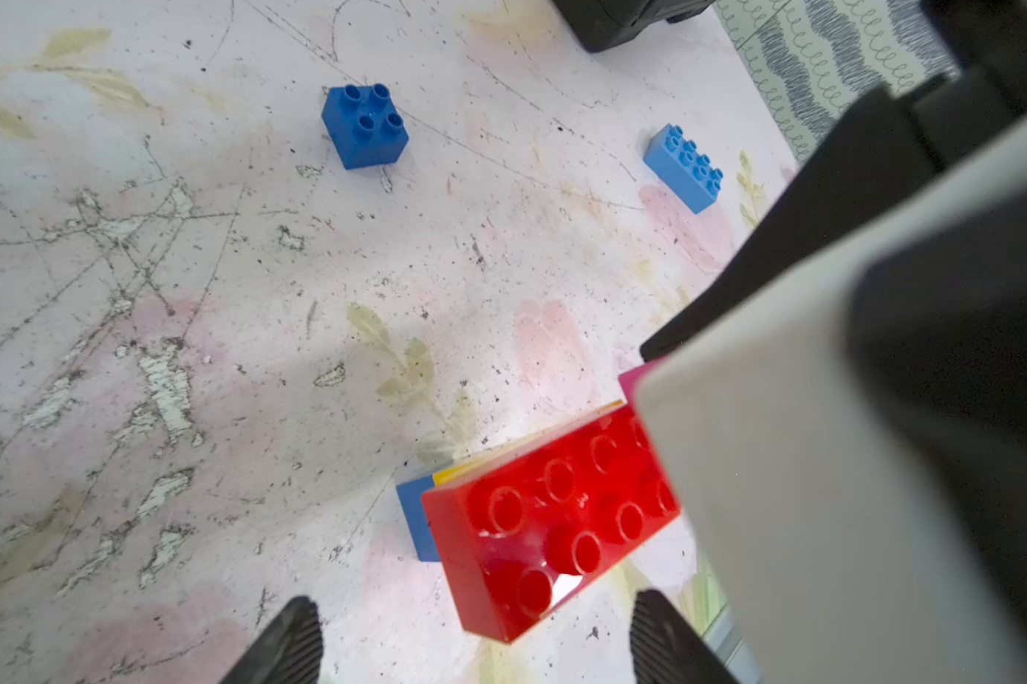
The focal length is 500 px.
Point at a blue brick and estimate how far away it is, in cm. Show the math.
Position in the image: (361, 117)
Opposite edges: (331, 139), (395, 110)
Apparent size = √((395 − 331)² + (139 − 110)²) = 70 px
Real size ≈ 3.5 cm
Distance = focal length × real size / apparent size = 500 × 3.5 / 70 = 25.0 cm
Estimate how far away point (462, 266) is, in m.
0.274
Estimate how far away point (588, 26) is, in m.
0.395
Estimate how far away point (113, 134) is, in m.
0.206
